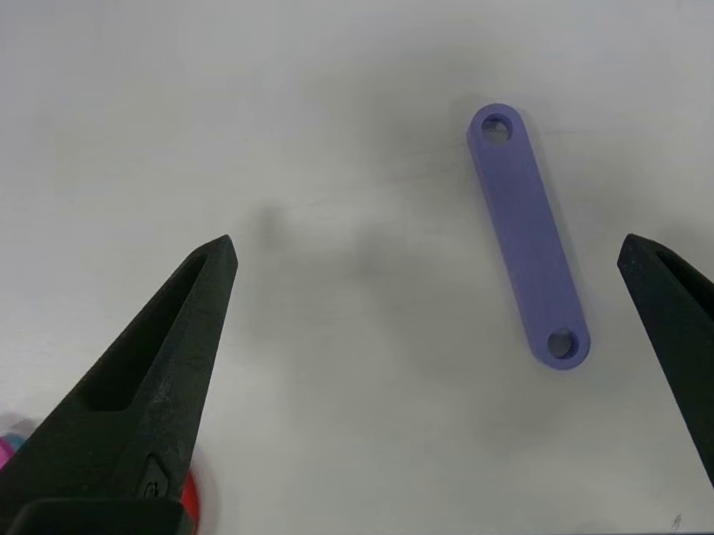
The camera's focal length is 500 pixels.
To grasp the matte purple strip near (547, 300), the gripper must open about 0.019 m.
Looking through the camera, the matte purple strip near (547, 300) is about 0.156 m away.
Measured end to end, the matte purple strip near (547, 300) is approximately 0.087 m.
